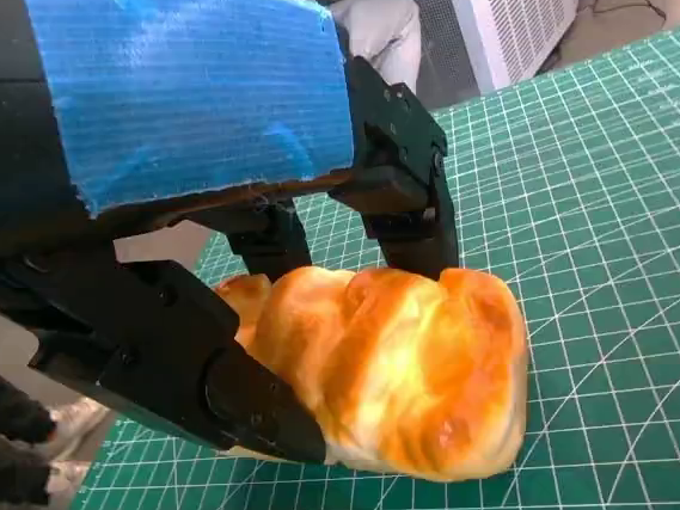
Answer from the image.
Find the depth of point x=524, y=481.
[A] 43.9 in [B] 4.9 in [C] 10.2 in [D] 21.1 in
B
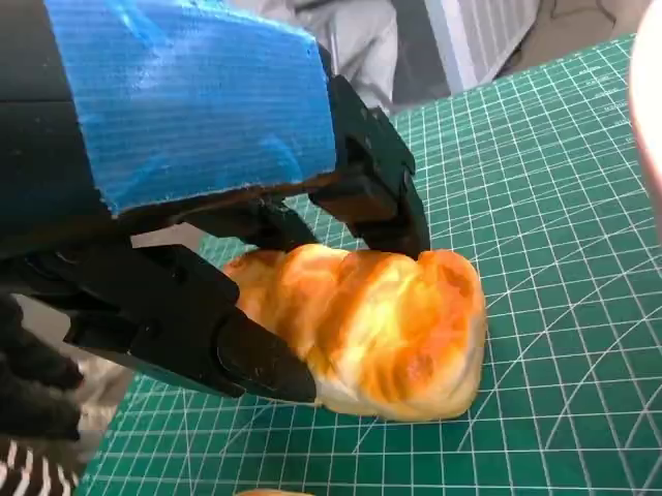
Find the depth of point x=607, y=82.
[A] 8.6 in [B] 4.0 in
A
